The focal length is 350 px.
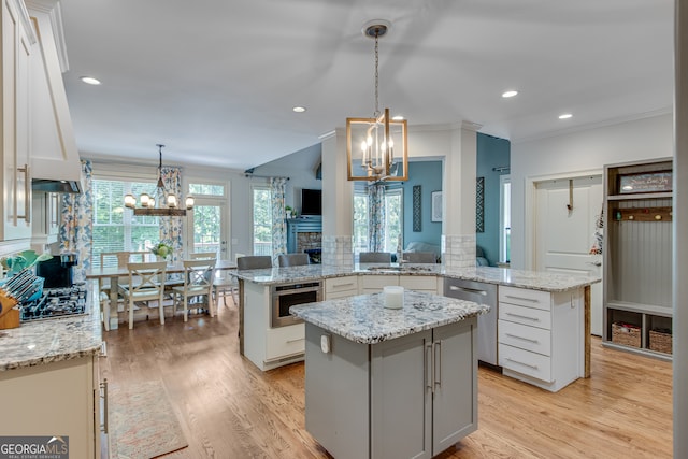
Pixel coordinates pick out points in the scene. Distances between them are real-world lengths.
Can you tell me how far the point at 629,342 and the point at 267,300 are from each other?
383cm

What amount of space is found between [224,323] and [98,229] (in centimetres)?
309

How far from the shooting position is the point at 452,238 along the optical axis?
4176 mm

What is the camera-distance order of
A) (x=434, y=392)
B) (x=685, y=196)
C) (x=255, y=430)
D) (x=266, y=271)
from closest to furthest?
1. (x=685, y=196)
2. (x=434, y=392)
3. (x=255, y=430)
4. (x=266, y=271)

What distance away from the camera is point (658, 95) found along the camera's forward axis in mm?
3240

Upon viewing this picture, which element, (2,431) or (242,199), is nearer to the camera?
(2,431)

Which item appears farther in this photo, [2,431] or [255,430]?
[255,430]

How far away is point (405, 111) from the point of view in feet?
12.0

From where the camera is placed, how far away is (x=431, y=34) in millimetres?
2205

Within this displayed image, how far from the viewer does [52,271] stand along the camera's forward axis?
2.87 metres

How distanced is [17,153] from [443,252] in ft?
12.8

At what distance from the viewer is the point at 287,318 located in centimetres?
334

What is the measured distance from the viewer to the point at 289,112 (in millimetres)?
3711

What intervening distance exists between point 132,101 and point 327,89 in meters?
1.92

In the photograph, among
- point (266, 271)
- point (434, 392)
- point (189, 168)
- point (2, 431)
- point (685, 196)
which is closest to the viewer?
point (685, 196)

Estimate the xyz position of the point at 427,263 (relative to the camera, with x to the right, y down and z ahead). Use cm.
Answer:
(106, 44, 444)

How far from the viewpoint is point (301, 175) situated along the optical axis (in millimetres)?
8234

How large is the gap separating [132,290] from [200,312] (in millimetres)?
1247

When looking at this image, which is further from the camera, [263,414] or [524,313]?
[524,313]

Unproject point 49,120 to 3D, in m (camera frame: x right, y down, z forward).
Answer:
(-1.59, -0.59, 1.89)

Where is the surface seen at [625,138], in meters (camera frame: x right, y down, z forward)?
(3.19, -1.04, 3.96)

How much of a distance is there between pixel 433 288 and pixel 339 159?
1912 millimetres

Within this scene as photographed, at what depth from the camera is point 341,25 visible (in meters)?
2.12
